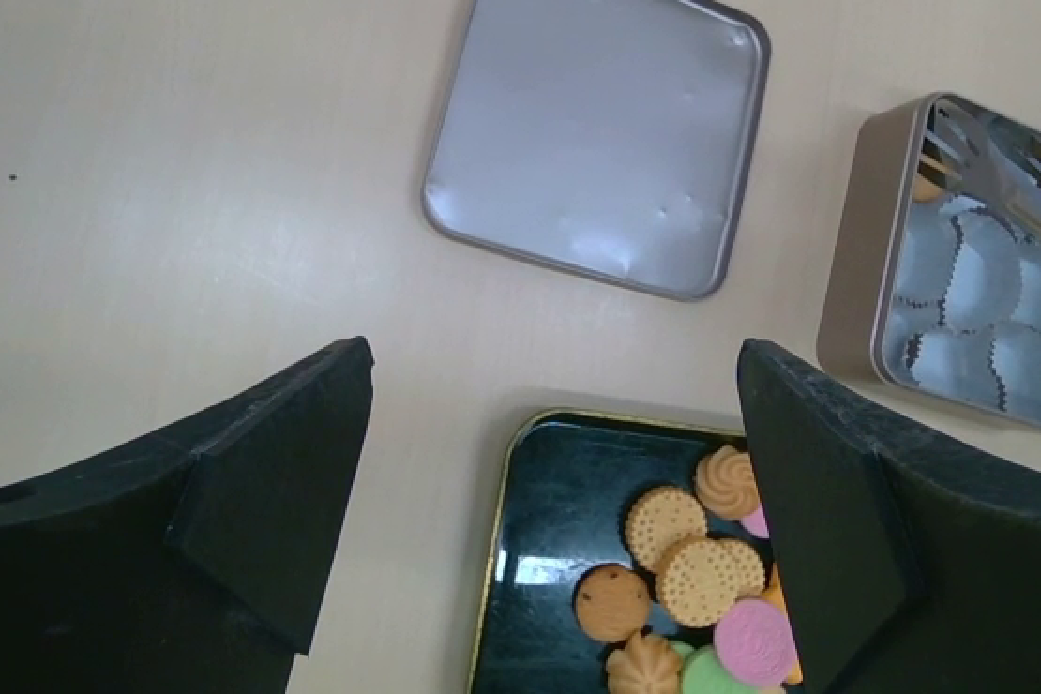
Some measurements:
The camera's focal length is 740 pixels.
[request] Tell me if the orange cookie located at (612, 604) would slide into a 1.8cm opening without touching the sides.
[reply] no
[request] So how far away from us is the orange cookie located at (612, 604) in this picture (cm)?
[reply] Close to 40.2cm.
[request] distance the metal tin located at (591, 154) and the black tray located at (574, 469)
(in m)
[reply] About 0.181m apart.
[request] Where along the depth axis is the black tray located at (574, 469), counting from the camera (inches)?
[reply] Its depth is about 16.3in.
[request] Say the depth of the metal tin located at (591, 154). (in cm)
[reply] The camera is 43.2cm from the metal tin located at (591, 154).
